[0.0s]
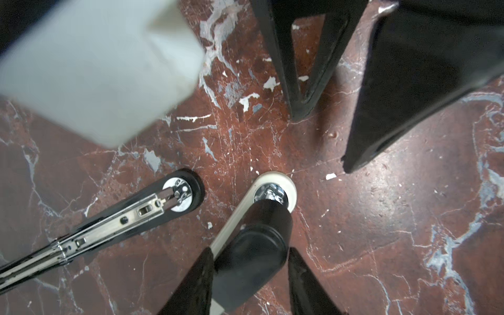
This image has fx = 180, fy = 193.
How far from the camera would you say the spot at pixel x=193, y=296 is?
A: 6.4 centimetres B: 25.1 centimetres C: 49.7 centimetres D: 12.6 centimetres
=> A
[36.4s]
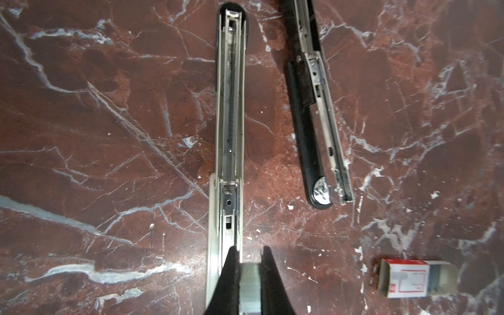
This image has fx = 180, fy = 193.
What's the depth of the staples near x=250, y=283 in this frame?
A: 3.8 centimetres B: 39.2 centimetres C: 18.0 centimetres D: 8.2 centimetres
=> D
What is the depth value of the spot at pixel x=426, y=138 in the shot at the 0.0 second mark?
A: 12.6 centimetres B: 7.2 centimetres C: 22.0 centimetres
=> A
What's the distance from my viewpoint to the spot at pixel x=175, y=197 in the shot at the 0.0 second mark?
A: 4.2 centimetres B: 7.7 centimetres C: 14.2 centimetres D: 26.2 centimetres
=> C
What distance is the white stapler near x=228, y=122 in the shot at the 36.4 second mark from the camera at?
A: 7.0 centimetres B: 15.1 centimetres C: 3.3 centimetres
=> B
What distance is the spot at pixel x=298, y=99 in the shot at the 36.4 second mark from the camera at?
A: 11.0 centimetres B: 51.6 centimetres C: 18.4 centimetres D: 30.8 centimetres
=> C
